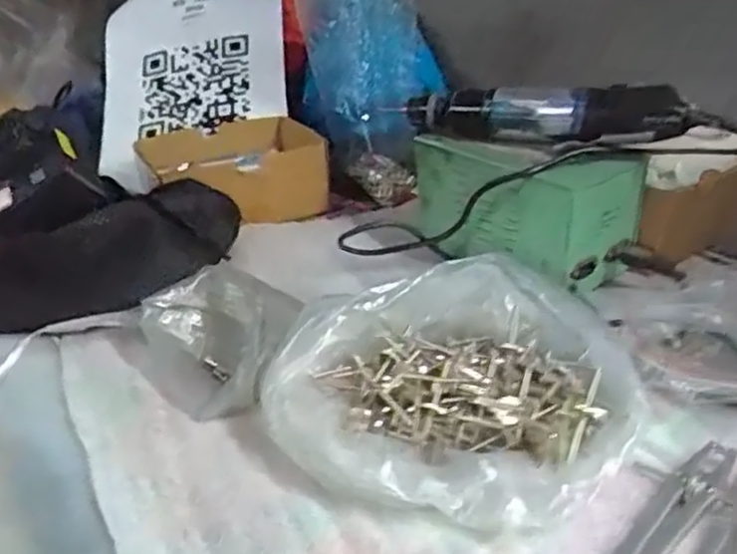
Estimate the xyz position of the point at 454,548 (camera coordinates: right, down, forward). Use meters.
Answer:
(0.040, 0.125, 0.321)

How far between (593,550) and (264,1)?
0.672m

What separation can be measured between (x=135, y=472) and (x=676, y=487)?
0.902ft

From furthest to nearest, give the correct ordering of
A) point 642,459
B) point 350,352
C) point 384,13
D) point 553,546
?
point 384,13 > point 350,352 > point 642,459 > point 553,546

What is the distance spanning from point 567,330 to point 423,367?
0.288 feet

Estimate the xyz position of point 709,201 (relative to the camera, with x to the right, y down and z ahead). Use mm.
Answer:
(269, -59, 550)

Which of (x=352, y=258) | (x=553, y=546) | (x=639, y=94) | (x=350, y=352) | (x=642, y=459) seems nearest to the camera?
(x=553, y=546)

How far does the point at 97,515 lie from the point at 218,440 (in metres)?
0.075

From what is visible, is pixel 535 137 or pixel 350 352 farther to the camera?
pixel 535 137

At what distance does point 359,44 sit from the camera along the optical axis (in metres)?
0.663

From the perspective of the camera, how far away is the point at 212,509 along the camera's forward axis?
34.6 cm

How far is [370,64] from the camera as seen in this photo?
2.216 feet

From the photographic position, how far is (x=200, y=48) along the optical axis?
0.791m

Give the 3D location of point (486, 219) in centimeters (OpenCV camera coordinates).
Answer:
(8.9, -4.3, 52.6)

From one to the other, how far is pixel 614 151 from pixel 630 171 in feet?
0.063

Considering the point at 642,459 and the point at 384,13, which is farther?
the point at 384,13

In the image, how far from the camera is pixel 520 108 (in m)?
0.513

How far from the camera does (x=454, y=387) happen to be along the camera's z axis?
1.287ft

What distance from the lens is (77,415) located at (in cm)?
40.2

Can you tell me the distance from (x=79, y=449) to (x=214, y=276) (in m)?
0.146

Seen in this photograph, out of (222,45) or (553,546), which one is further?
(222,45)

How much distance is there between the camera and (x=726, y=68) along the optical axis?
0.793 metres

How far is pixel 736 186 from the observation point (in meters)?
0.554
